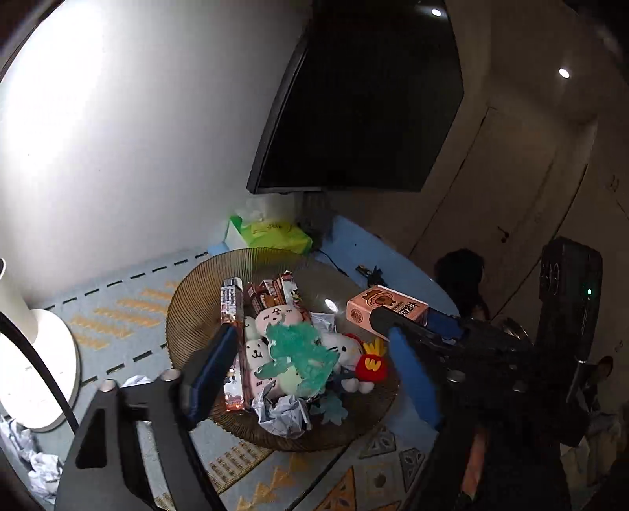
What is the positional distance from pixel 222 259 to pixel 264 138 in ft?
0.527

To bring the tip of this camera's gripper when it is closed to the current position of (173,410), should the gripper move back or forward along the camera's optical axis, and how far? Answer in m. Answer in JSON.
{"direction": "back", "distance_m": 0.078}

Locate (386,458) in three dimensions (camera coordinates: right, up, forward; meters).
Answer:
(0.094, -0.246, 0.222)

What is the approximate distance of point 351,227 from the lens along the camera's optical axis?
551 mm

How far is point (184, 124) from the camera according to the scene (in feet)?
0.773

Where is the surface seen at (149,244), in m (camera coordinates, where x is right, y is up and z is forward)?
(-0.244, 0.029, 0.306)

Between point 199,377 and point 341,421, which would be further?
point 341,421

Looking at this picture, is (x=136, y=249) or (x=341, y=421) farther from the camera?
(x=136, y=249)

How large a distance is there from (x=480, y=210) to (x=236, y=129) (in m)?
1.975

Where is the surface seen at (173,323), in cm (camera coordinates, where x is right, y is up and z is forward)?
(-13.8, -6.0, 20.9)

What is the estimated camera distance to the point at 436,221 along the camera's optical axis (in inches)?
74.66

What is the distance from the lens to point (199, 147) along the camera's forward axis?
27.6 cm

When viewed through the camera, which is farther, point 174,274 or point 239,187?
point 239,187

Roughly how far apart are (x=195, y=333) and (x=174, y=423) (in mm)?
223

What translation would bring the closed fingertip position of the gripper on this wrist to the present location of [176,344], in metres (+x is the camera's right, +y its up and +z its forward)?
(-0.131, -0.044, 0.070)

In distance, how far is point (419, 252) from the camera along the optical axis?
2.007 metres

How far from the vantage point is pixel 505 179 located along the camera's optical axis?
1.364 meters

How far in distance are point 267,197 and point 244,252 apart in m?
0.123

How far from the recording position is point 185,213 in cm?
32.9

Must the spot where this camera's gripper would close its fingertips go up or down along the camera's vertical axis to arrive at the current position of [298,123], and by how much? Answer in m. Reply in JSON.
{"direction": "up", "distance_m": 0.196}

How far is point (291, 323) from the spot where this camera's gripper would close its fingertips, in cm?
14.5

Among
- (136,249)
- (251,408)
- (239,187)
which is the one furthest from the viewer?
(239,187)

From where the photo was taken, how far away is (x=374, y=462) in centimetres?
21.5

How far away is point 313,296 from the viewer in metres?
0.357

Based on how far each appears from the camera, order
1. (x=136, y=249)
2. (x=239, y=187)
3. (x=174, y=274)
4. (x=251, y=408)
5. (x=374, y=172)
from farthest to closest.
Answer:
1. (x=374, y=172)
2. (x=239, y=187)
3. (x=174, y=274)
4. (x=136, y=249)
5. (x=251, y=408)

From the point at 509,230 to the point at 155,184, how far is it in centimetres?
214.5

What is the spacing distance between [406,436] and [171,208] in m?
0.466
